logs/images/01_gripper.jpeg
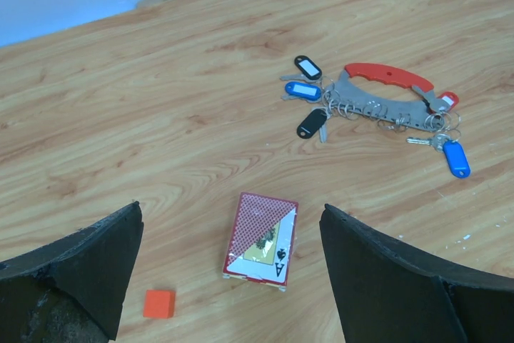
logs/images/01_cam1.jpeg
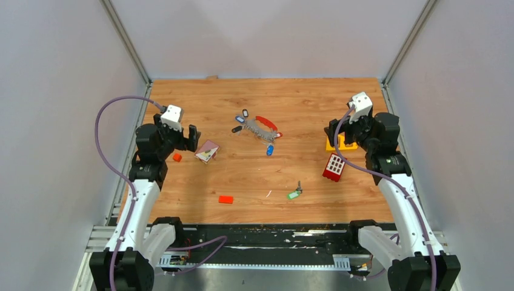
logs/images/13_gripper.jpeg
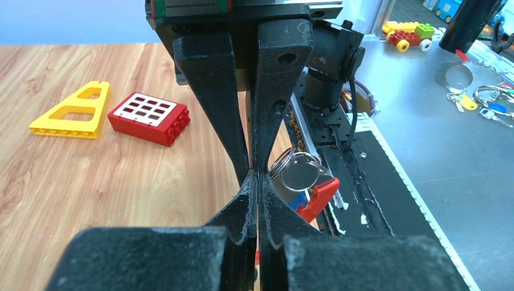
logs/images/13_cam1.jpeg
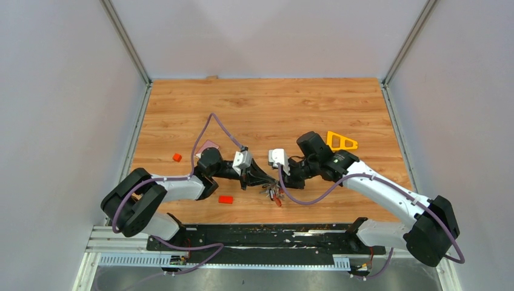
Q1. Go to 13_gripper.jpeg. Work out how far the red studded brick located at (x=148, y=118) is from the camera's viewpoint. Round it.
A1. 38 centimetres

